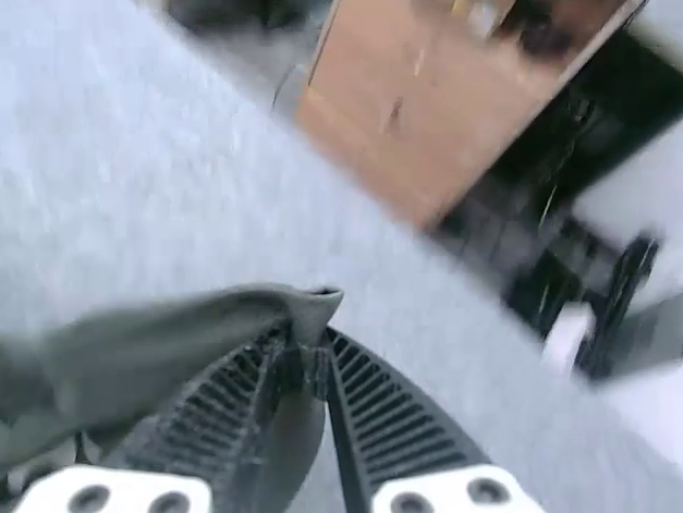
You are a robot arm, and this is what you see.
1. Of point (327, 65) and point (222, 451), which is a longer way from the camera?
Point (327, 65)
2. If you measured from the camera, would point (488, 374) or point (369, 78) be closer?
Point (488, 374)
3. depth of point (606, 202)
61.2 inches
